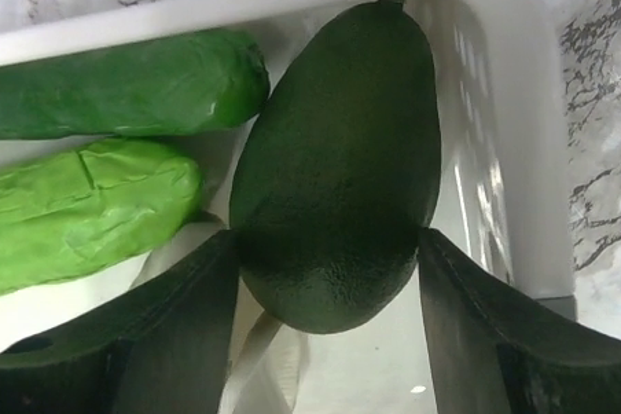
Sideways, where's the dark green vegetable seen at <199, 80> compared to the fingertips? (in millimetres) Answer: 36 left
Camera distance of the dark green vegetable seen at <199, 80>? (in millimetres) Answer: 152
